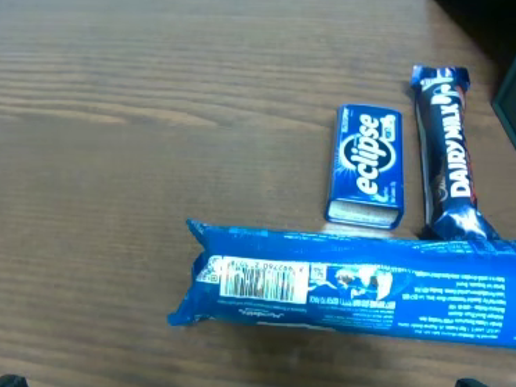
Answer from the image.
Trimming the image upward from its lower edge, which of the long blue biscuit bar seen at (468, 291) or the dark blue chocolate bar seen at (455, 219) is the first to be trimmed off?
the long blue biscuit bar

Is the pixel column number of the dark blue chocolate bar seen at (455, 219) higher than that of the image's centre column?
yes

